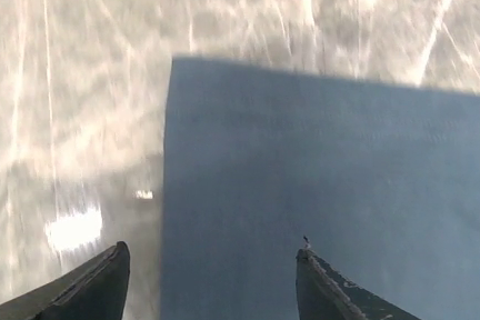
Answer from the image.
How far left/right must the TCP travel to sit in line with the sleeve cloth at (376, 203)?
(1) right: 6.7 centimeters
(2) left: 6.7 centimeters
1
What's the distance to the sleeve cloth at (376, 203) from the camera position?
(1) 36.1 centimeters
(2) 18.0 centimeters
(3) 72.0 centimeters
2
